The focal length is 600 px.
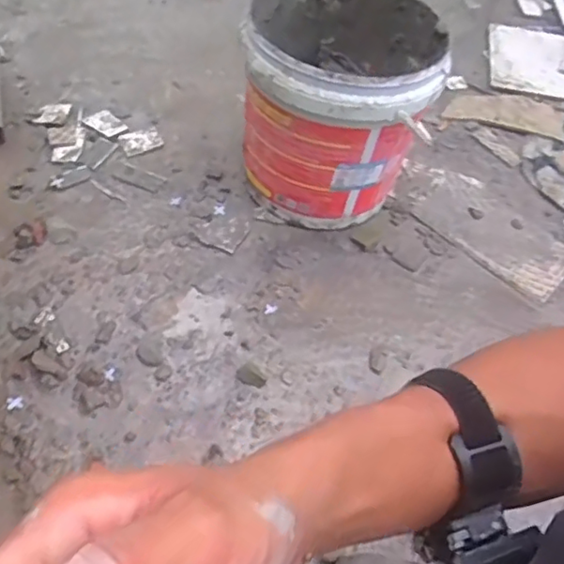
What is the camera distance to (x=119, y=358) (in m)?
0.71

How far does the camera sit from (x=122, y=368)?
0.71 m

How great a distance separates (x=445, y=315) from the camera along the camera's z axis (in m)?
0.80

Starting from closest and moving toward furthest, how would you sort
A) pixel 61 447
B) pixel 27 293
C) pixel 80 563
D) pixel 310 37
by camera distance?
1. pixel 80 563
2. pixel 61 447
3. pixel 27 293
4. pixel 310 37

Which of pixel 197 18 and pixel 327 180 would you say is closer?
pixel 327 180

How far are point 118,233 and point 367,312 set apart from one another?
0.36 metres

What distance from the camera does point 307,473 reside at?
0.24 metres

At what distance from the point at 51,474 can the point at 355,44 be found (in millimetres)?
678

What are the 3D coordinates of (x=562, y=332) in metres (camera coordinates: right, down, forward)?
(0.163, 0.029, 0.355)

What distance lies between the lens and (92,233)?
0.82m

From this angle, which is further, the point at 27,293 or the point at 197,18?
the point at 197,18

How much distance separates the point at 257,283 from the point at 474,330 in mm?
288

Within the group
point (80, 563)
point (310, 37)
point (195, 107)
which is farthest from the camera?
point (195, 107)

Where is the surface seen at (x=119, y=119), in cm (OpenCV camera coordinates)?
(-26.4, -26.4, 94.7)

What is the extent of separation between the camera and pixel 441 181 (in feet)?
3.07

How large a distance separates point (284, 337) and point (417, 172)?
37.6cm

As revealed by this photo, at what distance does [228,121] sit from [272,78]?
29.4 cm

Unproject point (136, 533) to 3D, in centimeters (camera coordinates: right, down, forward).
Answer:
(-4.1, 7.1, 17.6)

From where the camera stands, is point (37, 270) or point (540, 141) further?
point (540, 141)

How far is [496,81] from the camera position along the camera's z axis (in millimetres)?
1069

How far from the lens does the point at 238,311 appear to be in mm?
774

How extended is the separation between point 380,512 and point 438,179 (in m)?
0.75

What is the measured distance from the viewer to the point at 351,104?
25.86 inches
